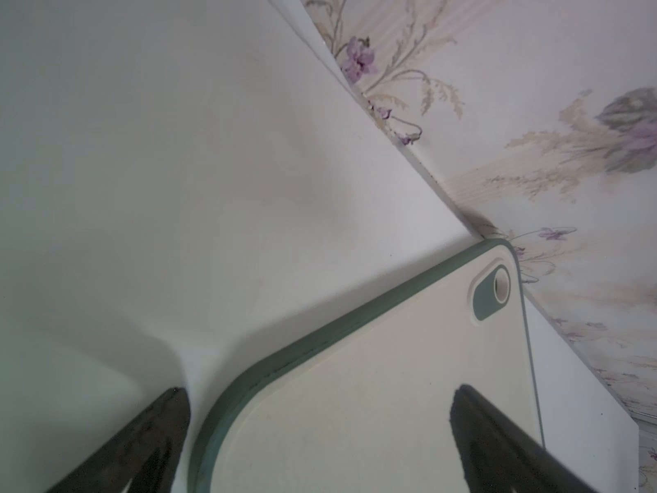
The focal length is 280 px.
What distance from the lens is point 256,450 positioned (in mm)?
110

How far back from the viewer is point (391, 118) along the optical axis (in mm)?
196

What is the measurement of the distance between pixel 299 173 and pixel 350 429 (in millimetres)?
121

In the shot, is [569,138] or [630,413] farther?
[630,413]

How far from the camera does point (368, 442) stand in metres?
0.143

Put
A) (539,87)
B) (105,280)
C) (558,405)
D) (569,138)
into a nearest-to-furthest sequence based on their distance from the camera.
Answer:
(105,280), (539,87), (569,138), (558,405)

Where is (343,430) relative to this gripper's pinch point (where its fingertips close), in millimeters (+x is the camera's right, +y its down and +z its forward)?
(10, 34, 39)

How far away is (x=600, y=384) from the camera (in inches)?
17.31

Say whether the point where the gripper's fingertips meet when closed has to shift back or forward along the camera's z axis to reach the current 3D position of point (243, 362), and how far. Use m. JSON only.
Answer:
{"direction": "forward", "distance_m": 0.018}

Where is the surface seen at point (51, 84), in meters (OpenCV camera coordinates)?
(-0.089, -0.049, 0.085)

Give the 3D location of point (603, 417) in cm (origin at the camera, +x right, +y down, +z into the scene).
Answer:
(42.0, 24.5, 43.5)

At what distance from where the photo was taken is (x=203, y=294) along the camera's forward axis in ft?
0.350

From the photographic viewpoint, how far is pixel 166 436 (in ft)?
0.266

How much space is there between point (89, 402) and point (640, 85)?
0.265m

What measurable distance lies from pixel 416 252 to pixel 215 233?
0.134 m

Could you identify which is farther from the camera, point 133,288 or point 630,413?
point 630,413

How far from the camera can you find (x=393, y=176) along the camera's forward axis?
18.3 centimetres

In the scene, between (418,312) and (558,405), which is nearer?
(418,312)

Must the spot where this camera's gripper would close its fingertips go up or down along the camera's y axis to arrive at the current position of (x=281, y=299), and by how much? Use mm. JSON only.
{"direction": "up", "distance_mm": 27}

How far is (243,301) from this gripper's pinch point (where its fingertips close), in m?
0.048

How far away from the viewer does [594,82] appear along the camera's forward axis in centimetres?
14.3

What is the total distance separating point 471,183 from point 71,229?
0.242 m

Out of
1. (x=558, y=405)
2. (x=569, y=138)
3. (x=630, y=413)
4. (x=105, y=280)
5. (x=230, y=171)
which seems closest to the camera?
(x=105, y=280)

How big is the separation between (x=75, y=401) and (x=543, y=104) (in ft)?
0.808

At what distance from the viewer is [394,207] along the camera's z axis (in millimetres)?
182

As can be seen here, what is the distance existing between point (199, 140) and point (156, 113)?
17 millimetres

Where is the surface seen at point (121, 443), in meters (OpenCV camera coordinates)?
(-0.051, 0.045, 0.067)
